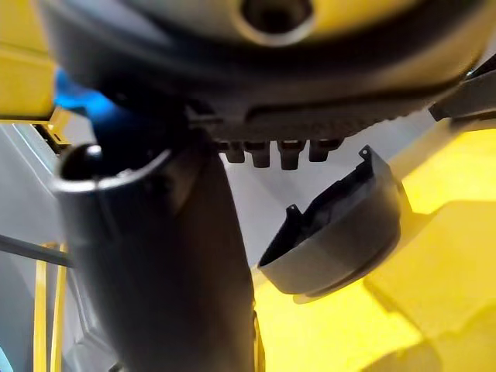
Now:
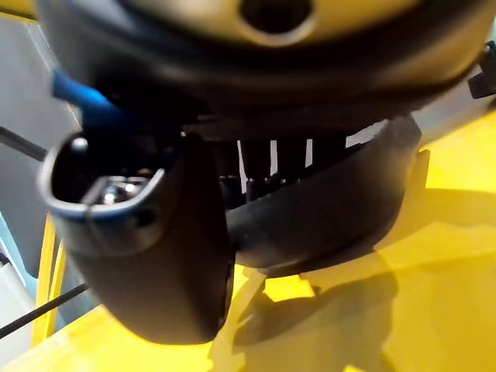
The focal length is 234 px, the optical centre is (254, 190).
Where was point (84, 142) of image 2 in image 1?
on the gripper
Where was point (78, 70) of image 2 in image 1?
on the gripper
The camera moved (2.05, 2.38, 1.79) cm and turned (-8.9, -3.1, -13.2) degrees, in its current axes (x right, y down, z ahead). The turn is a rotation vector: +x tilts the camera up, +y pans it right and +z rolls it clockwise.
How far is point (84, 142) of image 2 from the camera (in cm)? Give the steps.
In image 1: it moves with the camera, so can't triangulate
Estimated depth: about 6.0 cm
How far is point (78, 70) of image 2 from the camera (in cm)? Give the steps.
In image 1: it moves with the camera, so can't triangulate
Estimated depth: about 5.3 cm
